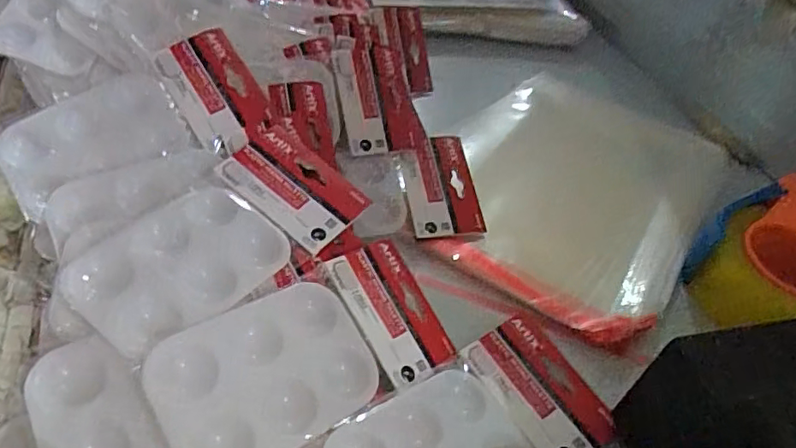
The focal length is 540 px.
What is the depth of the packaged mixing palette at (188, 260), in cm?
36.0
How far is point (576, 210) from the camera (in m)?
0.493
